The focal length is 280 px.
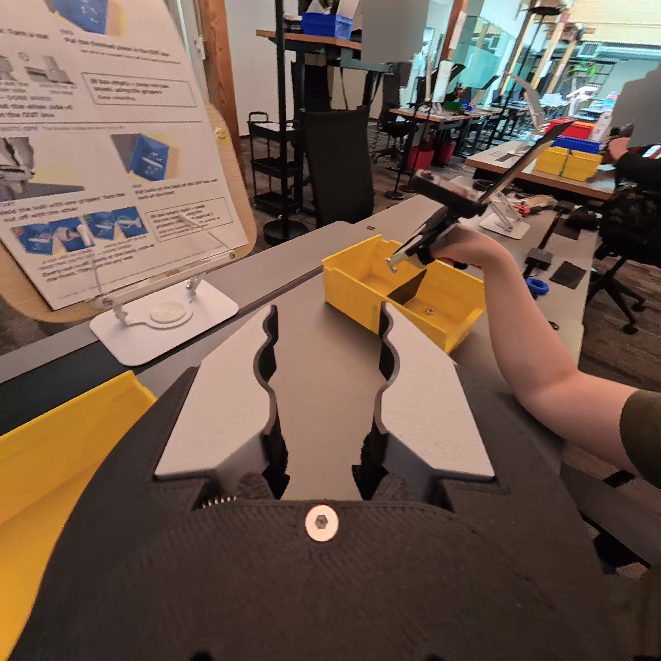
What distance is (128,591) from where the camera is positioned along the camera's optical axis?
43 millimetres

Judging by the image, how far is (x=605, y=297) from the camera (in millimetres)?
2144

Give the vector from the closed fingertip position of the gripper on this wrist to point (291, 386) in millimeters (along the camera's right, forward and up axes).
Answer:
(-64, 307, -107)

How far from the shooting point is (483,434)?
0.229 feet

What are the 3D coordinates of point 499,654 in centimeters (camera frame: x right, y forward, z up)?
(2.3, 3.7, -4.4)

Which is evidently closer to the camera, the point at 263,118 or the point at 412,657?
the point at 412,657

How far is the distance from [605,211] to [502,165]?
2.200 feet

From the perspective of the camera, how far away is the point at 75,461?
0.33 meters

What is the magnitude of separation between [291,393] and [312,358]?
8.1cm

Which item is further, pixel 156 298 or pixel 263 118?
pixel 263 118

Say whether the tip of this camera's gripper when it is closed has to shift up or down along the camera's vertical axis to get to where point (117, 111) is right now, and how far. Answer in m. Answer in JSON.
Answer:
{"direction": "up", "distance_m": 0.251}

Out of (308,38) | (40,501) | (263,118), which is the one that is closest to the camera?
(40,501)

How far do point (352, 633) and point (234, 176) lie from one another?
0.55 metres

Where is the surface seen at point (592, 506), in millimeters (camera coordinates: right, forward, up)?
(446, 472, -299)

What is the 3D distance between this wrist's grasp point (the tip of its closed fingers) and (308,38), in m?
2.57

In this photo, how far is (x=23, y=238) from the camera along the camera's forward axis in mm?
301

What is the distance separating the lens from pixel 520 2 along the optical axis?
15.975 ft

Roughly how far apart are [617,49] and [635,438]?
738.2cm

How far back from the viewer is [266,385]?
0.09m

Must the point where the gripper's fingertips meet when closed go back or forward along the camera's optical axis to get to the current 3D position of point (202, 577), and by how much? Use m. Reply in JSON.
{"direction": "back", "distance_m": 0.109}

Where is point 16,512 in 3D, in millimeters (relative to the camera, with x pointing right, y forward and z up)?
(-339, 299, -196)

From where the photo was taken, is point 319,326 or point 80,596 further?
point 319,326

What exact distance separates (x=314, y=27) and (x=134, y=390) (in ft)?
8.45

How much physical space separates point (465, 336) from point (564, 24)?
290.20 inches

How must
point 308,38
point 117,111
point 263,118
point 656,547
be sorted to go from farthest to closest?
point 263,118 → point 308,38 → point 656,547 → point 117,111

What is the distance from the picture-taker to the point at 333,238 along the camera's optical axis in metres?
0.87

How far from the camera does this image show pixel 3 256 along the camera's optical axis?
0.29 metres
